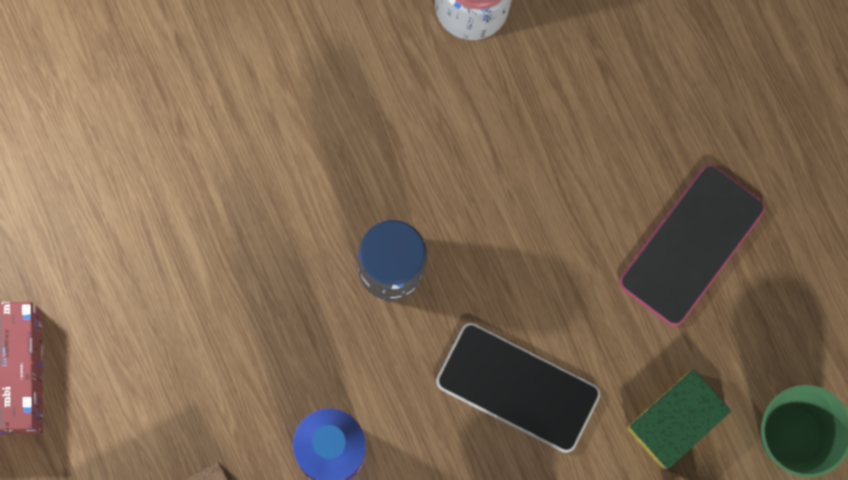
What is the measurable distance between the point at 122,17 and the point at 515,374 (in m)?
0.535

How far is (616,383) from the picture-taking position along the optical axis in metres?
2.113

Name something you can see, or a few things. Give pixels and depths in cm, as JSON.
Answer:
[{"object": "sponge", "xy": [679, 419], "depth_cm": 208.3}, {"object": "phone", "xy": [518, 387], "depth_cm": 210.1}]

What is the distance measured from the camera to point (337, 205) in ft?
6.991

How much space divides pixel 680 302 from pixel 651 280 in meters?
0.036

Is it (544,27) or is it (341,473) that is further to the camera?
(544,27)

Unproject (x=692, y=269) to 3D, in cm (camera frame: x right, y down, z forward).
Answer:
(26.8, 2.9, 212.4)

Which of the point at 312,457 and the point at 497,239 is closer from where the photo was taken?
the point at 312,457

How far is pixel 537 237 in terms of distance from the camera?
83.95 inches

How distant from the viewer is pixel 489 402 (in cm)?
209.8

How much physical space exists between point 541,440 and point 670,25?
44.3cm

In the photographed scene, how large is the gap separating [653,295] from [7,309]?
63.1 centimetres

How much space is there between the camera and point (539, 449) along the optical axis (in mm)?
2101

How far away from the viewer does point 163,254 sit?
2.118 m

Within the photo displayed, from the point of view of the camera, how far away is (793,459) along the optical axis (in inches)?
82.80

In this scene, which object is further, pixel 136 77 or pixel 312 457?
pixel 136 77

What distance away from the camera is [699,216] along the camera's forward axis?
2.133 metres

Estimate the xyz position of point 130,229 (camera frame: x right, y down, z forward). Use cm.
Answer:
(-29.2, -1.0, 212.0)
